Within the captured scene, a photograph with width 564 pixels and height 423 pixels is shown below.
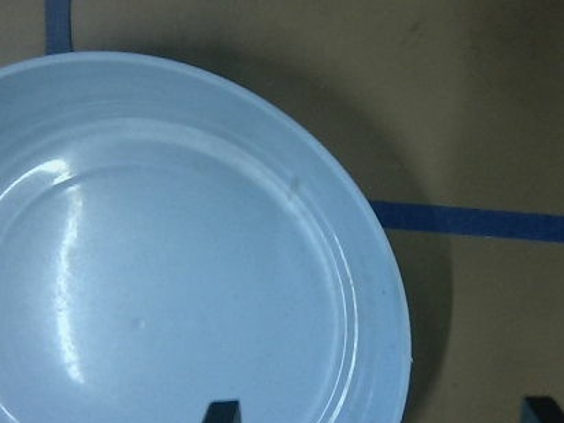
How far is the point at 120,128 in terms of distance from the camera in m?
0.226

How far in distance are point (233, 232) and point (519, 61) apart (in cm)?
11.7

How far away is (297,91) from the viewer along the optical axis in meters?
0.225

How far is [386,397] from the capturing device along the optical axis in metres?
0.225

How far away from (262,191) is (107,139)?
0.057m

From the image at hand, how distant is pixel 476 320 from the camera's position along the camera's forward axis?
0.233 metres

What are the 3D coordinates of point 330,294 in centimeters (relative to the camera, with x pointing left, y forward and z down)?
(-1.7, 23.1, 3.0)

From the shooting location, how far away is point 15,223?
0.789 feet

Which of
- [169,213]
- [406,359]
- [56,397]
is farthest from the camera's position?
[56,397]

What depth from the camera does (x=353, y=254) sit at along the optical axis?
0.725 feet

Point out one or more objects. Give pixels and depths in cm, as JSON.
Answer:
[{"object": "blue plate", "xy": [124, 295], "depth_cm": 24.4}]

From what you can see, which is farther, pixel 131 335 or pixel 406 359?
pixel 131 335

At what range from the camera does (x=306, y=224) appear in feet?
0.739

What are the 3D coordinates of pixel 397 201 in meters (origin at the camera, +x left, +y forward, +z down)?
(-0.042, 0.228, -0.004)

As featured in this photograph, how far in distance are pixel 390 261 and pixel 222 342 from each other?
75mm

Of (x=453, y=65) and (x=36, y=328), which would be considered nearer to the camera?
(x=453, y=65)

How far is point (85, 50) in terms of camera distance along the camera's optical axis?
0.232 meters

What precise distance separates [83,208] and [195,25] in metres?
0.077
